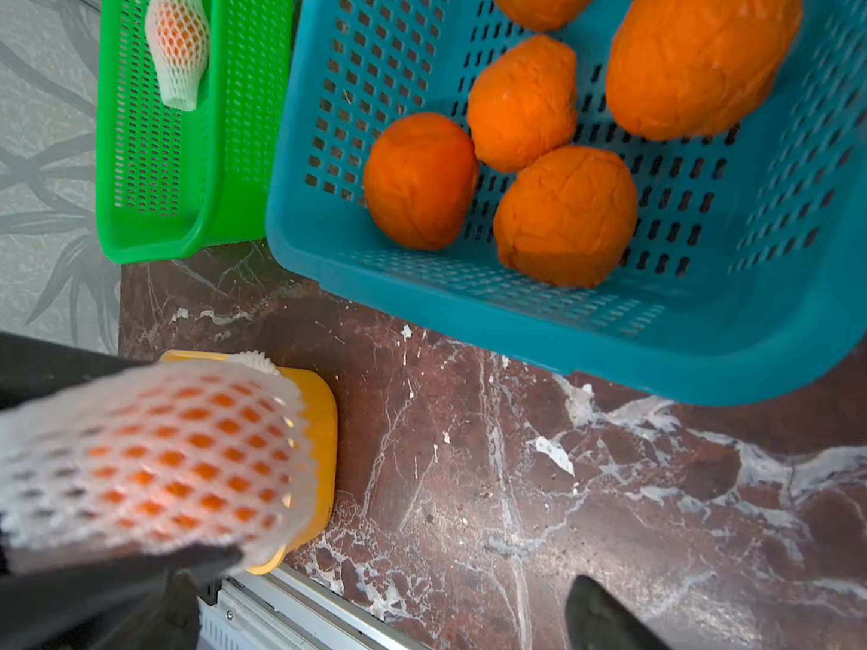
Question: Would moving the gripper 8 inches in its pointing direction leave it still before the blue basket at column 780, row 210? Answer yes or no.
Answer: No.

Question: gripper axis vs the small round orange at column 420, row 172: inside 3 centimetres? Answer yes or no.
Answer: No.

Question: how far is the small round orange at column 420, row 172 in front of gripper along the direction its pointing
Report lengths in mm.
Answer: 185 millimetres.

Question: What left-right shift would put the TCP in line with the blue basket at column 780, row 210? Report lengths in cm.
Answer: Right: 14.9 centimetres.

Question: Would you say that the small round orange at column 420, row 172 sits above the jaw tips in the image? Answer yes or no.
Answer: Yes.

